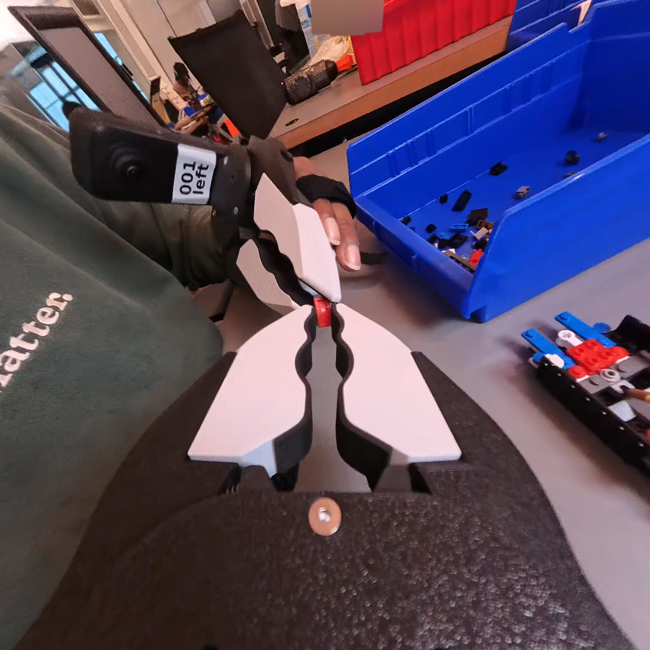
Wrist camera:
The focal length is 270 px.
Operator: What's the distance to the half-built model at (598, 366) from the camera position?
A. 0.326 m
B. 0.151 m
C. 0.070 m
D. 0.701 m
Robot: B
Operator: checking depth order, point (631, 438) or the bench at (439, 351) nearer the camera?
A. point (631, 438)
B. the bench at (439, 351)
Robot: A
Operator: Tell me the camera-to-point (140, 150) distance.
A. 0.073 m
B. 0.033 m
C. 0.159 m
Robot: C
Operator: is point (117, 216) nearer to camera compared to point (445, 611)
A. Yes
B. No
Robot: B
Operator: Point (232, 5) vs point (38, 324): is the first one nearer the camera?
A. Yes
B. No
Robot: B
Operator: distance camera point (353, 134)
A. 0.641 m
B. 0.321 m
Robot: A
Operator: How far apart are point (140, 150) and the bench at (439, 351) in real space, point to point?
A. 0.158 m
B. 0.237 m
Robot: B
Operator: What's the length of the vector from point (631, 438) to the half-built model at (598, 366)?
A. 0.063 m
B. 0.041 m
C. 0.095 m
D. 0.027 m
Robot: B
